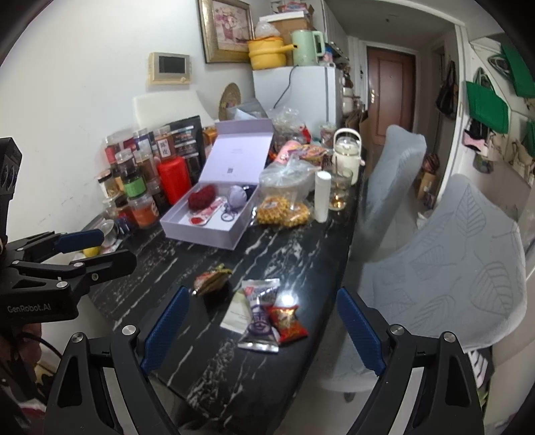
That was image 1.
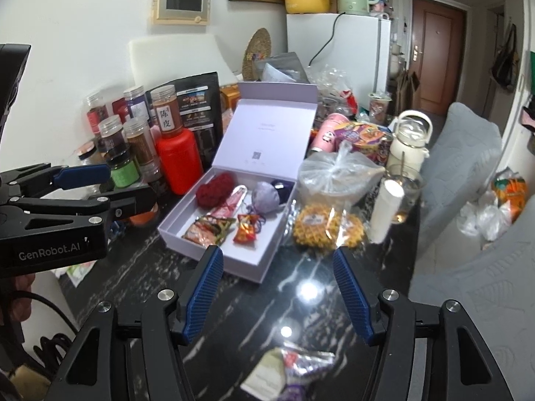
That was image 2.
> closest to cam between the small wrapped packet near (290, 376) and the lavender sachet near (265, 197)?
the small wrapped packet
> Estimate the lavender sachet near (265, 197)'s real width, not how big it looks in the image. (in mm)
58mm
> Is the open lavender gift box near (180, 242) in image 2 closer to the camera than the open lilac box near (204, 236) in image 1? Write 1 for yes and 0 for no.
1
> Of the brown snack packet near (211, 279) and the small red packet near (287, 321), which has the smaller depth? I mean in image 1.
the small red packet
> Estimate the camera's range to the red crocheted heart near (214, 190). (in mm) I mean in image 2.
481mm
